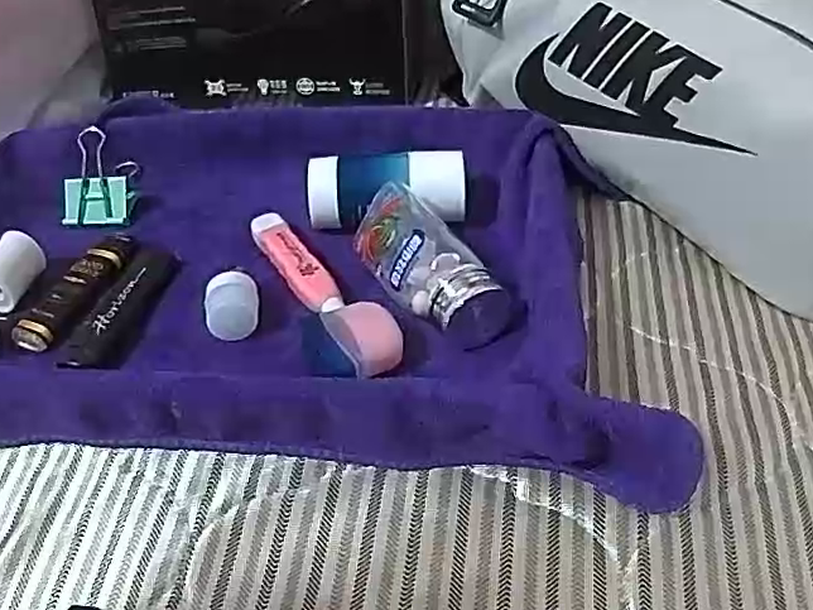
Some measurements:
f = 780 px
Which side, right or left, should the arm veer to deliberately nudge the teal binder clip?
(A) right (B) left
(B)

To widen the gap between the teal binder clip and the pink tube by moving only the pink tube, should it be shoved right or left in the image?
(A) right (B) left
(A)

